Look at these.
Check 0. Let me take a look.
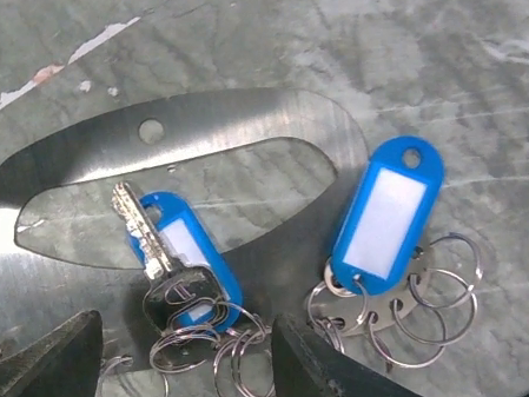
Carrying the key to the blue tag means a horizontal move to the right in the frame.
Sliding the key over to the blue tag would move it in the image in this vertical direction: up.
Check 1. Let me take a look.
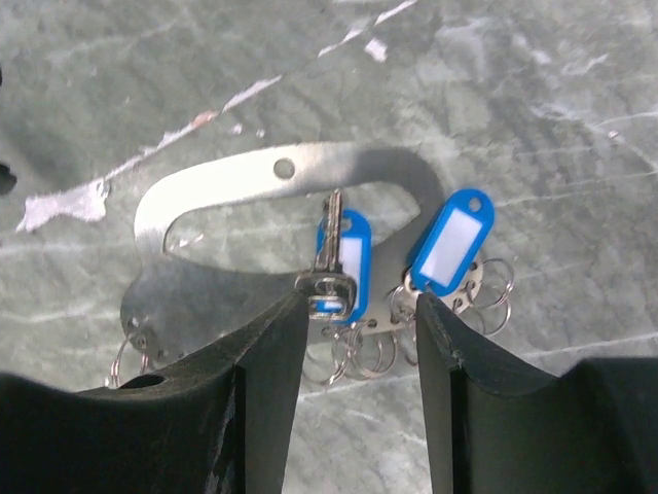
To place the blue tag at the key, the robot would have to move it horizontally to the left in the image.
